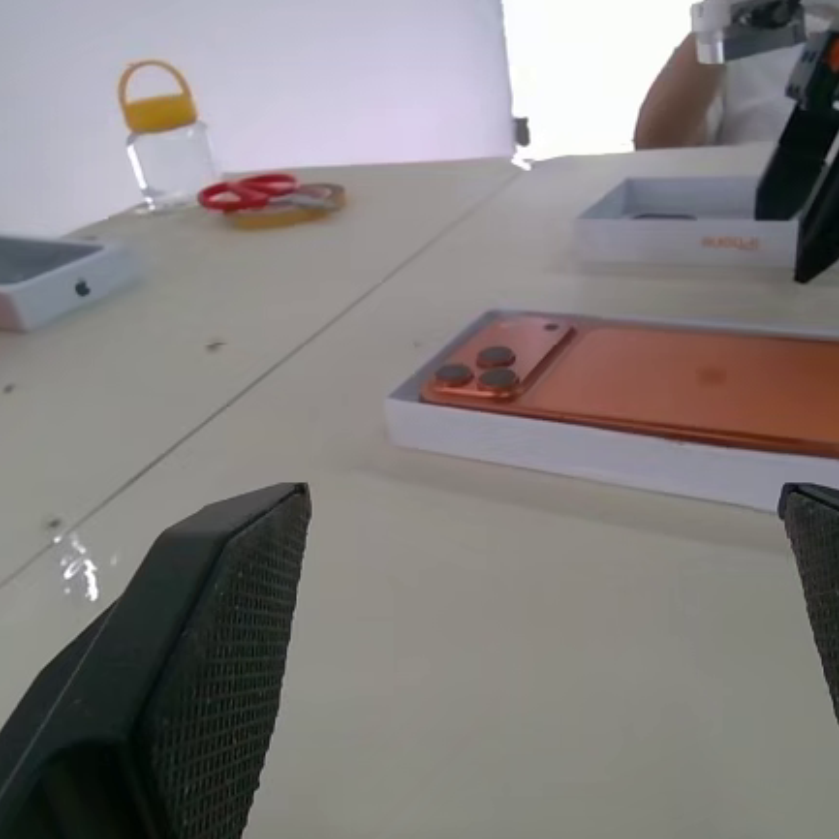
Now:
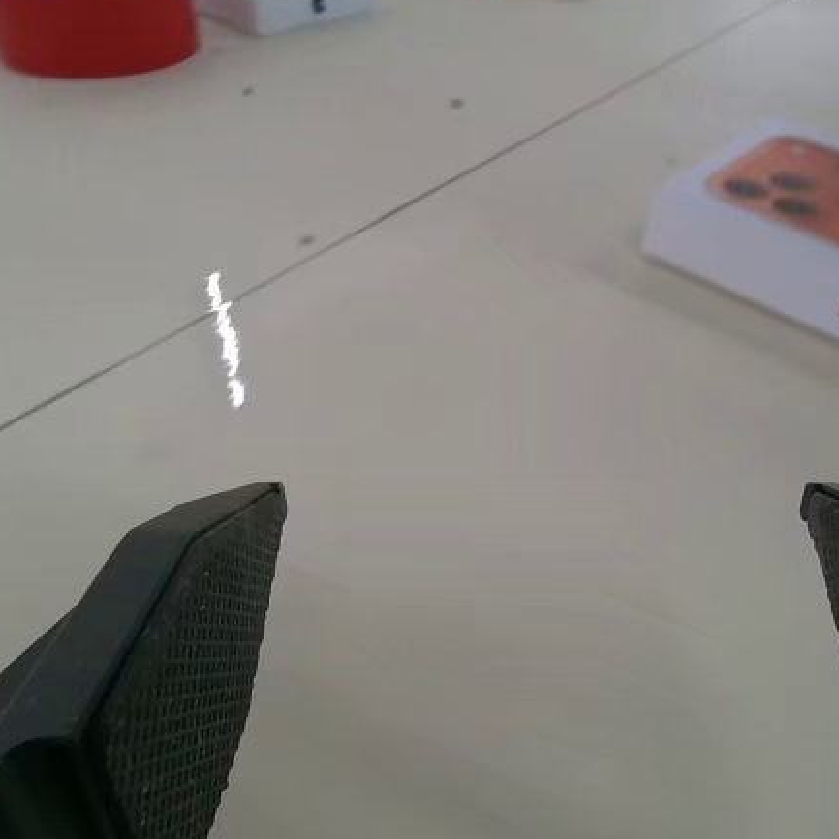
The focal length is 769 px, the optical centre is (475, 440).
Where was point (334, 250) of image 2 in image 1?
[84, 529]
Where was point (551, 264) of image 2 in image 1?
[301, 483]
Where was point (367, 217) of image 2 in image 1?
[120, 486]
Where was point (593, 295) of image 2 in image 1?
[343, 503]
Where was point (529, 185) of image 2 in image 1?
[282, 409]
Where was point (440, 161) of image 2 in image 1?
[196, 409]
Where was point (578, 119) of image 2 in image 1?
[329, 333]
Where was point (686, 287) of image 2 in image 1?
[433, 469]
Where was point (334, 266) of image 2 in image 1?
[83, 546]
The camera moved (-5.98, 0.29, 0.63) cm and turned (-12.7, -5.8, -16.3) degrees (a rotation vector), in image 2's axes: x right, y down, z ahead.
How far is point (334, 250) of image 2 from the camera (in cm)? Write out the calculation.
Same point in image 1: (84, 529)
Lens distortion: small
Corrected for the turn = (84, 529) rotated by (12.7, 5.8, 16.3) degrees = (187, 260)
Shift in x = 187 - 334 = -147 px
Pixels from centre = 187 - 475 = -288 px
Depth = (focal length * move right - pixels from centre * move ahead) / shift = (769 * (-5.98) - (-288) * 0.63) / (-147) = (-4598.62 - (-181.44)) / (-147) = -4417.18 / (-147) = 30.0 cm
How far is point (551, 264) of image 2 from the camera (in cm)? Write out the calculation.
Same point in image 1: (301, 483)
Lens distortion: small
Corrected for the turn = (301, 483) rotated by (12.7, 5.8, 16.3) degrees = (397, 274)
Shift in x = 397 - 551 = -154 px
Pixels from centre = 397 - 475 = -78 px
Depth = (focal length * move right - pixels from centre * move ahead) / shift = (769 * (-5.98) - (-78) * 0.63) / (-154) = (-4598.62 - (-49.14)) / (-154) = -4549.48 / (-154) = 29.5 cm
